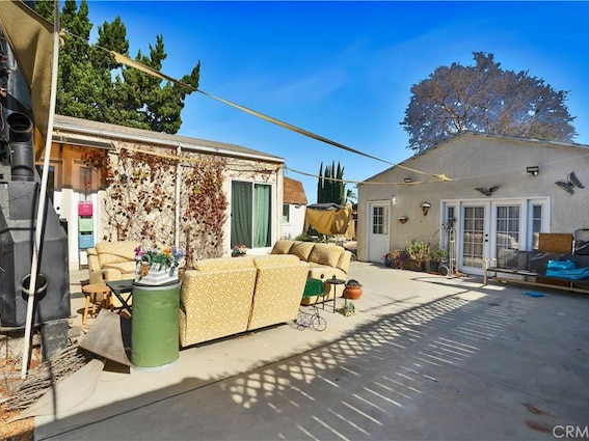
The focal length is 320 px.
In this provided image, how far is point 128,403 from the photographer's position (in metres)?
2.63

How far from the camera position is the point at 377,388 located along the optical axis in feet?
9.65

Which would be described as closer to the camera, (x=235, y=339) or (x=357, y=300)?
(x=235, y=339)

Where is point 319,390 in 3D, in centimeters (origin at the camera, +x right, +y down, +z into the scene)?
(22, 154, 290)

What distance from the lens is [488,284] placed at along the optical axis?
789 cm

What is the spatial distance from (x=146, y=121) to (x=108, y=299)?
1446 cm

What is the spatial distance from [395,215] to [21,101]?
392 inches

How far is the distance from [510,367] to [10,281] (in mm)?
5041

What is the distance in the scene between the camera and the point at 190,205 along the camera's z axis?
8.38m

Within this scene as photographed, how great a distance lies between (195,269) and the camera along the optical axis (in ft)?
11.6

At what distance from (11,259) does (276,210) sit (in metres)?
7.05

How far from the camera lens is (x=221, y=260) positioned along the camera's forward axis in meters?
3.70

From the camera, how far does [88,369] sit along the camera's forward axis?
3.05 m

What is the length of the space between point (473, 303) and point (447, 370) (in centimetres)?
330

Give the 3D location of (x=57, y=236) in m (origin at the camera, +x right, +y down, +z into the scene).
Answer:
(-2.41, 0.16, 3.21)

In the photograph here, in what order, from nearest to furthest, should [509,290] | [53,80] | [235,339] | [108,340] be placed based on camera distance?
[53,80]
[108,340]
[235,339]
[509,290]

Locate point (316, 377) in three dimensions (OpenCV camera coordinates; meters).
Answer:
(0.21, 1.54, 3.15)

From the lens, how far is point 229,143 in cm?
1125

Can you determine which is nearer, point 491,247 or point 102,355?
point 102,355

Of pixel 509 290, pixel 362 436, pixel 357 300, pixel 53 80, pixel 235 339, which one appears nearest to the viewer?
pixel 362 436

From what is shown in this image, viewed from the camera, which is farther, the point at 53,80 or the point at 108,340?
the point at 108,340

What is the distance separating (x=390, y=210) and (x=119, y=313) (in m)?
8.93

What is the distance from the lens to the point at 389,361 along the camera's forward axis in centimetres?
353
